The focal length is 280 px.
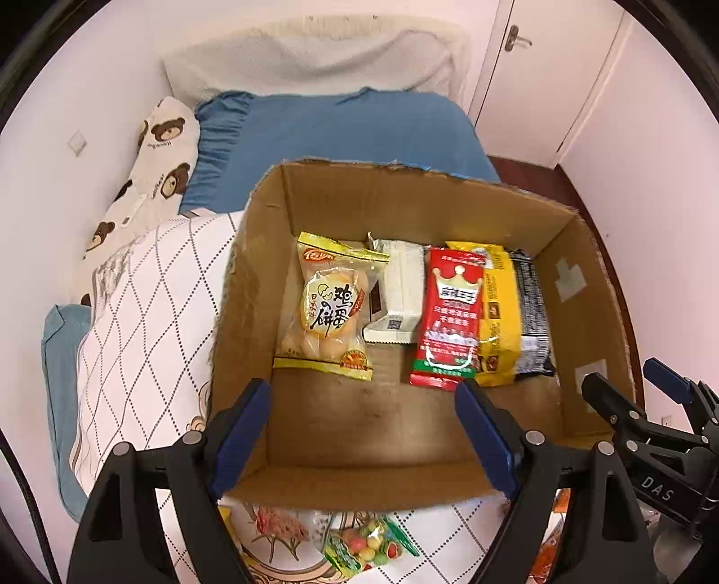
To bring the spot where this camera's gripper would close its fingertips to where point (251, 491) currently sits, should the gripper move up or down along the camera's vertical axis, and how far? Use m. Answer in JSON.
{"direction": "down", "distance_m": 0.077}

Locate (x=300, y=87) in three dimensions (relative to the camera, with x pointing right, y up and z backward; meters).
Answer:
(-0.296, 1.067, -1.023)

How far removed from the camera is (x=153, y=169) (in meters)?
0.757

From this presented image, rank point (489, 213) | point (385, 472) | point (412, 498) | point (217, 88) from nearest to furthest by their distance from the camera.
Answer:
1. point (412, 498)
2. point (385, 472)
3. point (489, 213)
4. point (217, 88)

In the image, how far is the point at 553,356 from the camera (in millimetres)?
271

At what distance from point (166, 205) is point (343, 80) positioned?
0.995 m

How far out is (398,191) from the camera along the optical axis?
0.773 ft

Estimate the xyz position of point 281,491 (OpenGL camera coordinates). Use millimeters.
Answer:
(-49, -115, -137)

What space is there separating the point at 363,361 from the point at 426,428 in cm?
8.8

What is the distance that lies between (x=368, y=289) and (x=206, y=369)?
0.186 m

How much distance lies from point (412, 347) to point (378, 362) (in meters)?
0.036

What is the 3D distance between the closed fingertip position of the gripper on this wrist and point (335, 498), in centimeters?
7.9

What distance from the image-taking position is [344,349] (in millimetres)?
232

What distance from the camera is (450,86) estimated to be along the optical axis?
3.508 feet

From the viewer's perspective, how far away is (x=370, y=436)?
0.741ft

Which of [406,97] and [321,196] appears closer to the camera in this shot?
[321,196]

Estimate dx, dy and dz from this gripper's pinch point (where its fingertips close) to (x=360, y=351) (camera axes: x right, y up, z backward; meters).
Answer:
(0.000, -0.005, -0.104)

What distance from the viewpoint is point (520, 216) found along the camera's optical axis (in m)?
0.252

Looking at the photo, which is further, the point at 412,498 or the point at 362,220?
the point at 362,220

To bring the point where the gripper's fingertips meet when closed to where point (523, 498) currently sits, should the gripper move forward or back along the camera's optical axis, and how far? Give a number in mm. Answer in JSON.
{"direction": "back", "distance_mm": 84}

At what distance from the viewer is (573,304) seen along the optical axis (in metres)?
0.249

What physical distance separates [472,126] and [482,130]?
570mm

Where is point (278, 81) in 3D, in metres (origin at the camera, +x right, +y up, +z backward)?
(-0.401, 1.093, -0.980)

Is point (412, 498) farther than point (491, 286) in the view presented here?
No

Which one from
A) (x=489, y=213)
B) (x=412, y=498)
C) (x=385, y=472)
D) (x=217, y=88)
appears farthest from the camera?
(x=217, y=88)

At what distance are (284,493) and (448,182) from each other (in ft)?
0.892

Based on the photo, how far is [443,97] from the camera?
1.077 meters
